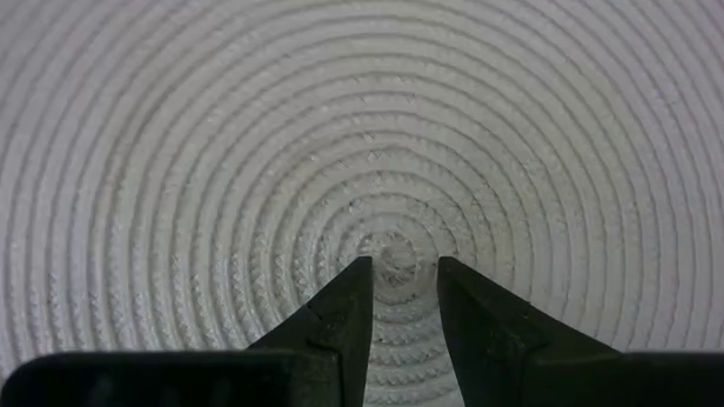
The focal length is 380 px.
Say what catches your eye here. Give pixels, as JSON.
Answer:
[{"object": "woven rings", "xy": [391, 244]}]

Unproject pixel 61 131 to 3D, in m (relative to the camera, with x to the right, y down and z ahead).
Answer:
(-0.082, -0.020, 0.105)

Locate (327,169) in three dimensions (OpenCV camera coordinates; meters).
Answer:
(-0.010, -0.010, 0.111)

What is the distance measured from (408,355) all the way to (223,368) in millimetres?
86

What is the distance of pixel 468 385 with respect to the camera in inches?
3.20

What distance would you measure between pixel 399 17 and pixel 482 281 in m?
0.079

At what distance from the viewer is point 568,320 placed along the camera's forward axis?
0.395 feet

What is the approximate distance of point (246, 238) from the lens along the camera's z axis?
0.360ft

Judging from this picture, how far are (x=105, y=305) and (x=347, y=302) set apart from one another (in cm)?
7.7

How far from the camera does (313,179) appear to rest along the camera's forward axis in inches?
4.36

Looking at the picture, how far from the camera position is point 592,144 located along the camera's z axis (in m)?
0.115

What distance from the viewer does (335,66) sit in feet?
0.365

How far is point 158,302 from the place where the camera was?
0.108 metres

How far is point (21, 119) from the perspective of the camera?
0.343ft

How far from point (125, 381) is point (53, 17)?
0.379ft
